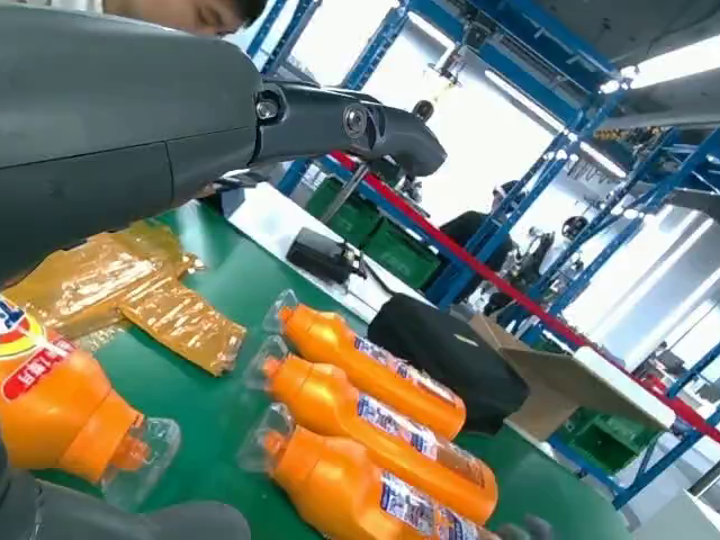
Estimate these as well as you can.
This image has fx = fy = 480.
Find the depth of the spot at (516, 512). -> 65.3 cm
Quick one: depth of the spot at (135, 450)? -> 28.7 cm
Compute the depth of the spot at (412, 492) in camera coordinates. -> 42.8 cm
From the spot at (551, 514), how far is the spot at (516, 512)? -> 10.0 cm
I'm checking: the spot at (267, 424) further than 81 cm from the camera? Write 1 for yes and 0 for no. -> 0
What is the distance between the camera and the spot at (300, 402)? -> 48.6 cm
